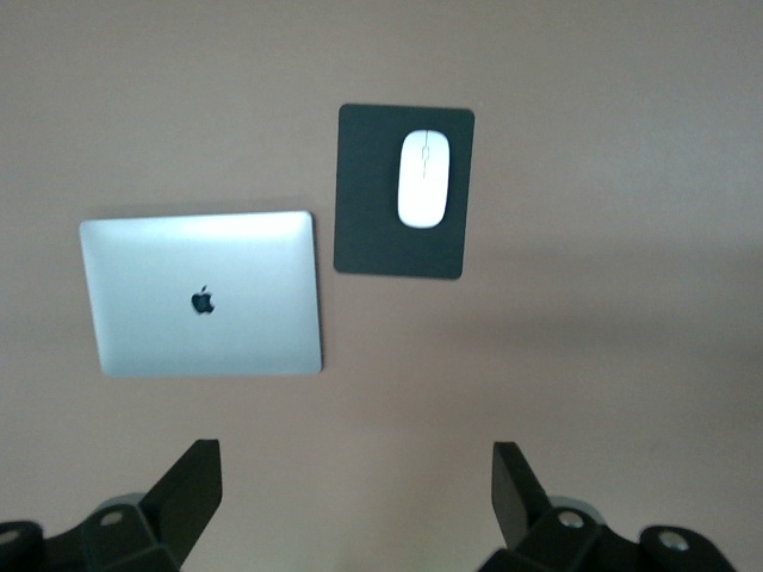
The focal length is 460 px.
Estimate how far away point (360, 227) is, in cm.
58.3
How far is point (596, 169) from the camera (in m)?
0.56
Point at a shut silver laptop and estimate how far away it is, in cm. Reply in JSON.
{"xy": [204, 292], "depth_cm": 59.8}
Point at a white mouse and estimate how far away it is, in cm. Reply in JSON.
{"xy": [423, 178], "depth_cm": 54.7}
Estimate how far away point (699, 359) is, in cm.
59.7
